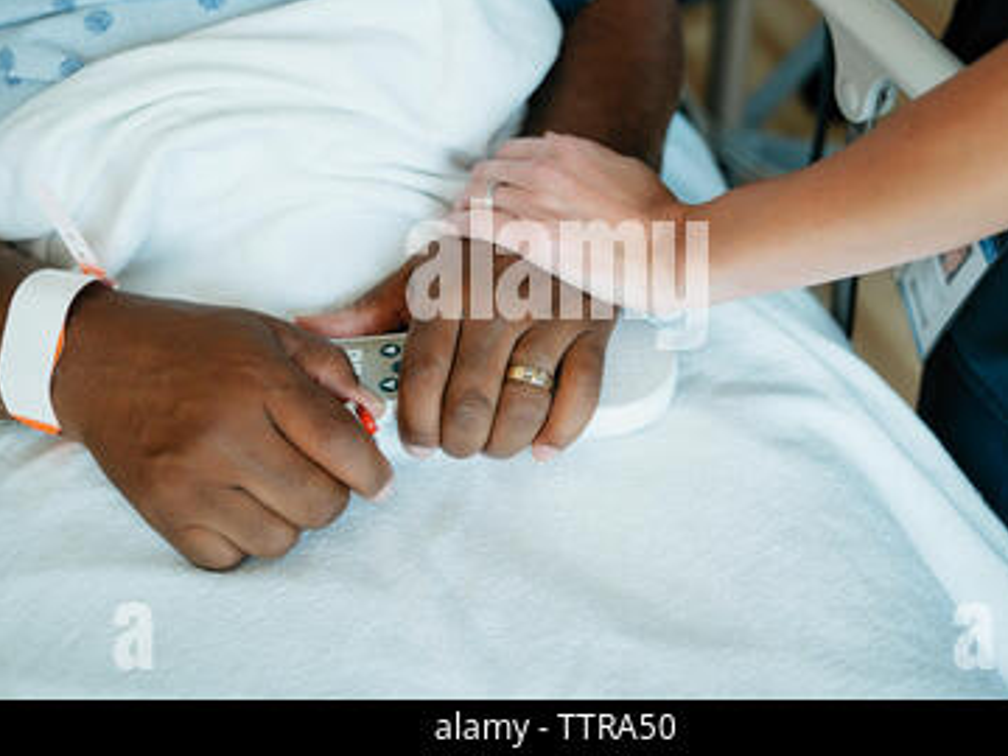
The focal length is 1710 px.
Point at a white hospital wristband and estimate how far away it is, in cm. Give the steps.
Location: (35, 345)
Edge pixels: (21, 421), (51, 273)
Apparent span = √((51 − 21)² + (421 − 273)²) = 151 px
True span ≈ 6.3 cm
Depth = focal length × true span ÷ apparent span = 1710 × 6.3 ÷ 151 = 71.3 cm
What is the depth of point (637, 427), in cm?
74.4
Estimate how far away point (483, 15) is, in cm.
81.3
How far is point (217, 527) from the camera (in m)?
0.678
